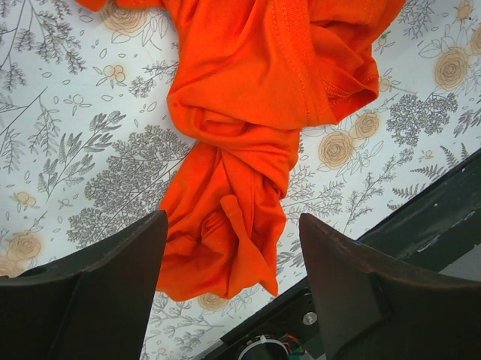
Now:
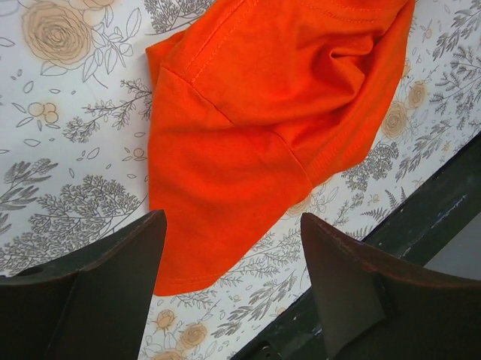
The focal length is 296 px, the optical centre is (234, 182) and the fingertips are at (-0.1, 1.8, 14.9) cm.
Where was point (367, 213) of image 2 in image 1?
[418, 170]
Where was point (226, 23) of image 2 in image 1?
out of view
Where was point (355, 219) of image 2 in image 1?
[404, 175]
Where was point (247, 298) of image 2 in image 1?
[289, 244]
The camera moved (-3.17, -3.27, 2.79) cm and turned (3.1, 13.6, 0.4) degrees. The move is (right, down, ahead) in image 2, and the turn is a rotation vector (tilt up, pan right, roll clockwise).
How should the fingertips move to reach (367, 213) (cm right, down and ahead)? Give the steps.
In image 1: (418, 170)
Lens distortion: small
Corrected for the turn = (418, 170) rotated by (-3.1, -13.6, -0.4) degrees = (332, 186)
Disparity in x = 332 - 367 = -35 px
Pixels from centre = 332 - 234 = 98 px
Depth = (focal length × move right - pixels from centre × move ahead) / disparity = (296 × (-3.17) - 98 × 2.79) / (-35) = (-938.32 - 273.42) / (-35) = -1211.74 / (-35) = 34.6 cm
Right of the camera = (x - centre x) × depth / focal length = (367 - 234) × 34.6 / 296 = 15.5 cm
Down from the camera = (y - centre y) × depth / focal length = (213 - 182) × 34.6 / 296 = 3.6 cm
Offset = (right, down, depth) - fingertips = (15.5, 3.6, 34.6) - (-0.1, 1.8, 14.9) = (15.6, 1.8, 19.7) cm
Between the fingers? no
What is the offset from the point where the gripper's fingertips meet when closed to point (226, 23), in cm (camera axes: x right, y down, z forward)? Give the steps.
In image 1: out of view, so can't triangulate
Depth by eye ≈ 18.7 cm
Right of the camera ≈ -0.5 cm
Down from the camera ≈ -10.2 cm
Offset = (right, down, depth) - fingertips = (-0.5, -10.2, 18.7) - (-0.1, 1.8, 14.9) = (-0.4, -12.0, 3.8) cm
Between the fingers? no
